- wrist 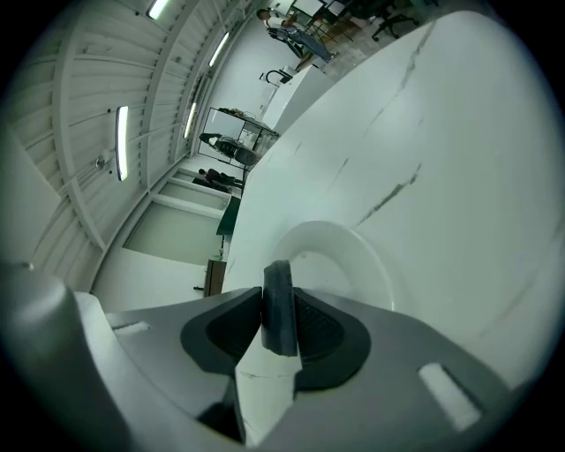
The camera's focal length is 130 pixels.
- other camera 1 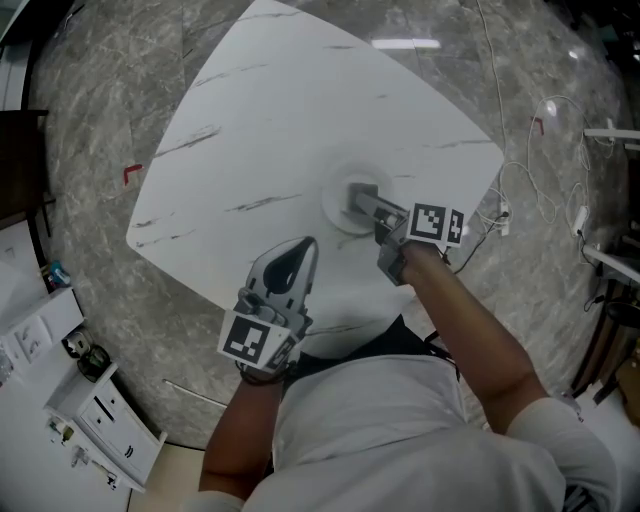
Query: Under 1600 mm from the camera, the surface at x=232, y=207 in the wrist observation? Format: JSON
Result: {"result": false}
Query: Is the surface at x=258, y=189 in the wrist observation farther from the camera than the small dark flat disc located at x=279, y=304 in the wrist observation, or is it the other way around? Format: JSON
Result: {"result": "surface at x=258, y=189 in the wrist observation"}
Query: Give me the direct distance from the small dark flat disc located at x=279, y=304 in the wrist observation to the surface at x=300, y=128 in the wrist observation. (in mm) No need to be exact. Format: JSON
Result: {"result_mm": 288}
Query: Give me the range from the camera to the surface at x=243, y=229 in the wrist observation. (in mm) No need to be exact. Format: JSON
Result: {"result_mm": 411}
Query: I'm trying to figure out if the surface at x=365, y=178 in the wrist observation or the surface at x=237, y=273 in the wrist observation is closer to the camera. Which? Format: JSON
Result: {"result": "surface at x=365, y=178 in the wrist observation"}
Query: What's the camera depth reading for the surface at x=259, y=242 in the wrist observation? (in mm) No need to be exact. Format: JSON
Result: {"result_mm": 266}
